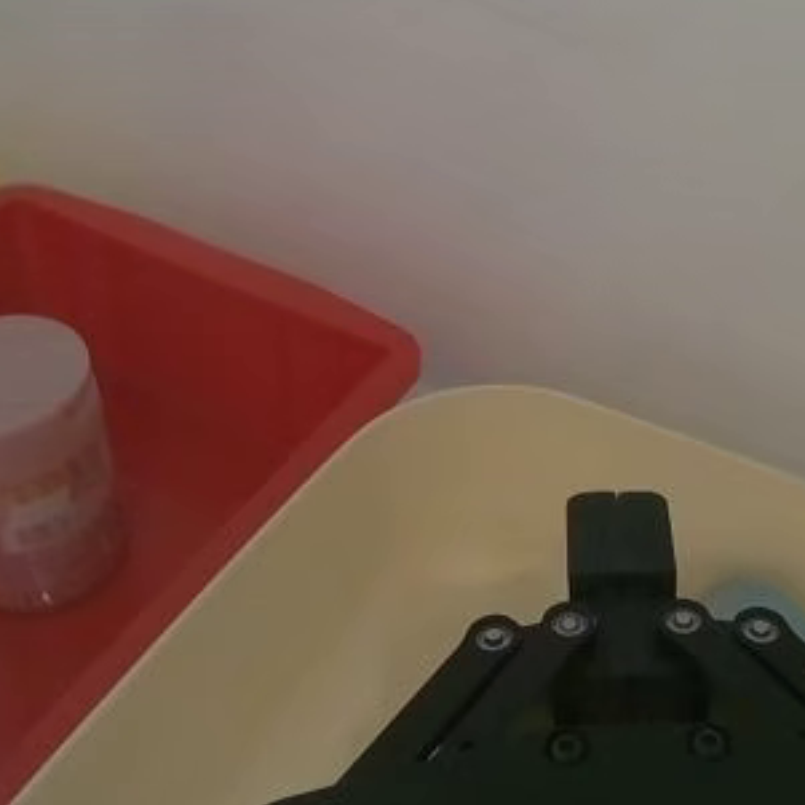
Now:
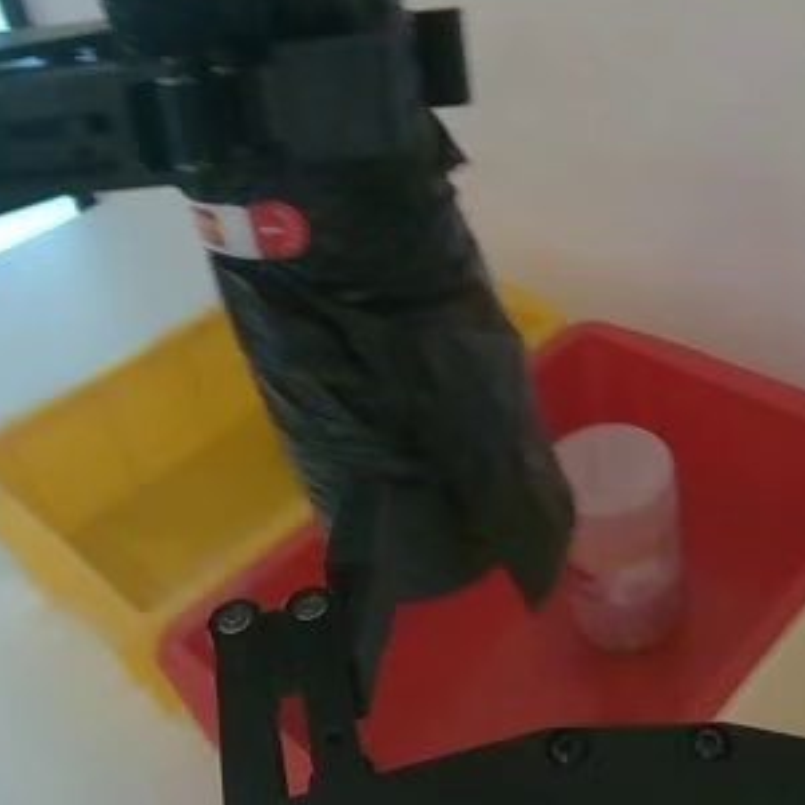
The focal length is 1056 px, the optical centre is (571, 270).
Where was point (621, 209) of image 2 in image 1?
[77, 42]
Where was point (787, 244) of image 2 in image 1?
[281, 96]
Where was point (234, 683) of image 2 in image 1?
on the gripper
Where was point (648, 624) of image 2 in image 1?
[64, 572]
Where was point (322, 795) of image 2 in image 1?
on the gripper
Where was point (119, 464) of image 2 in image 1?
out of view
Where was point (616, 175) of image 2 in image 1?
out of view
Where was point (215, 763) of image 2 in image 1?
out of view
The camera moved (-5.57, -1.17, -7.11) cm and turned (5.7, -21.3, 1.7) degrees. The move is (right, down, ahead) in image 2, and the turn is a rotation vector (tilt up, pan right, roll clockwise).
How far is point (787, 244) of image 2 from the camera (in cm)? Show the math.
Same point in image 1: (281, 96)
Lens distortion: small
Without the rotation = (281, 96) rotated by (-5.7, 21.3, -1.7) degrees = (679, 210)
Disparity in x = 679 - 787 = -108 px
Pixels from centre = 679 - 571 = 108 px
Depth = (focal length * move right - pixels from centre * move ahead) / disparity = (1056 * (-5.57) - 108 * (-7.11)) / (-108) = (-5881.92 - (-767.88)) / (-108) = -5114.04 / (-108) = 47.4 cm
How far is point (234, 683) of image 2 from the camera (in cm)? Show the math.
Same point in image 1: it moves with the camera, so can't triangulate
Estimated depth ≈ 13.5 cm
